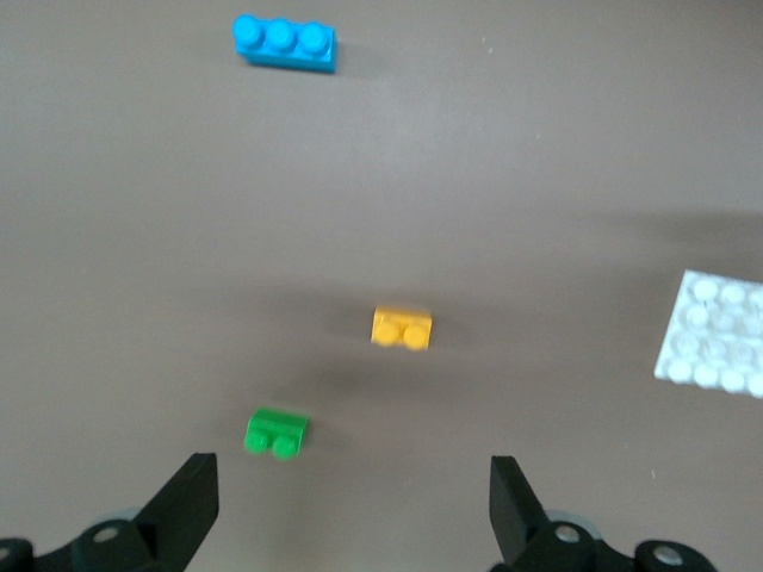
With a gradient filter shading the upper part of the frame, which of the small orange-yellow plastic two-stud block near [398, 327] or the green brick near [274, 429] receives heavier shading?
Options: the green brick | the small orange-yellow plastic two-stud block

the small orange-yellow plastic two-stud block

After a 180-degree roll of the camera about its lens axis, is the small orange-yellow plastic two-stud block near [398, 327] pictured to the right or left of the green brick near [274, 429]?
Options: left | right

left

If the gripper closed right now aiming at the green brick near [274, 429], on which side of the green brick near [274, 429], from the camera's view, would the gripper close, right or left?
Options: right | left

right

